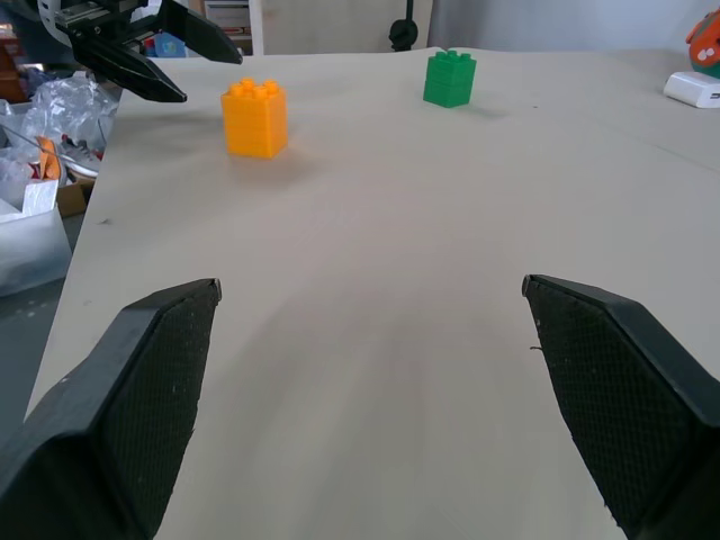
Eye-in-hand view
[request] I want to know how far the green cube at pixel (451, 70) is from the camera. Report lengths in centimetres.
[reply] approx. 39.3 centimetres
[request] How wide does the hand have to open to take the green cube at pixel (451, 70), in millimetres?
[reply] approx. 42 millimetres
